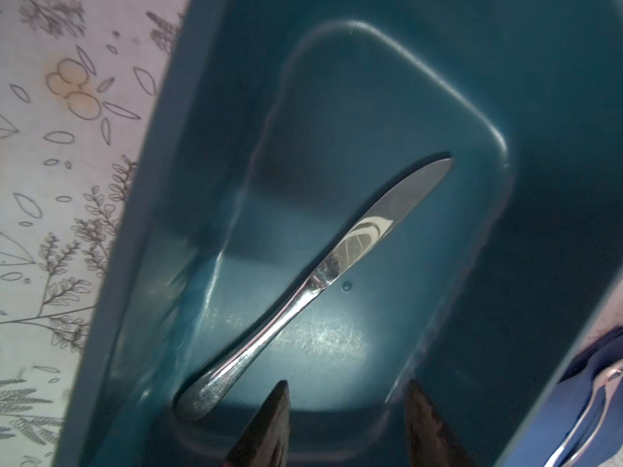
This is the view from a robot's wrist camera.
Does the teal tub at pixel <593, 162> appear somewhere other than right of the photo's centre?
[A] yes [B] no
B
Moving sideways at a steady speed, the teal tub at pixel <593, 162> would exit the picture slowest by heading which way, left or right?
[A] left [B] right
A
